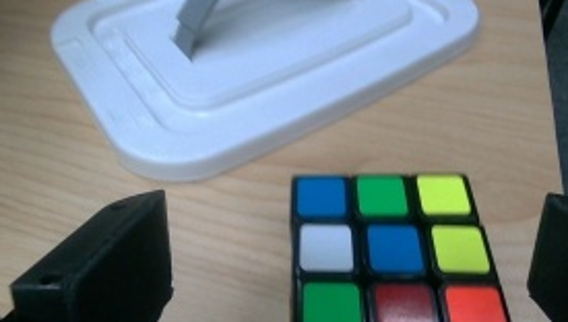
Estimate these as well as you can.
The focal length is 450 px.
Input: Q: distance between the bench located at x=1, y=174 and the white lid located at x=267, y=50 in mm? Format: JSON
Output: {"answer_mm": 152}
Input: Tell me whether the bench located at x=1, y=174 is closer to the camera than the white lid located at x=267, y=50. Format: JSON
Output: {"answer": true}
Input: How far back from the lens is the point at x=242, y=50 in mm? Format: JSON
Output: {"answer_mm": 267}
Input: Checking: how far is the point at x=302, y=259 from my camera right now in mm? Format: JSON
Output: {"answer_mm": 117}
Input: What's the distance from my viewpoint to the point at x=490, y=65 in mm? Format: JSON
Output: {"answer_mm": 271}
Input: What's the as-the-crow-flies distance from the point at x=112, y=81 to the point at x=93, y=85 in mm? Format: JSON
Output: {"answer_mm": 10}
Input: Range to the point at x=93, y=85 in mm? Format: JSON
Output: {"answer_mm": 248}
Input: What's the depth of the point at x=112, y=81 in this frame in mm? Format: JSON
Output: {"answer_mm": 249}
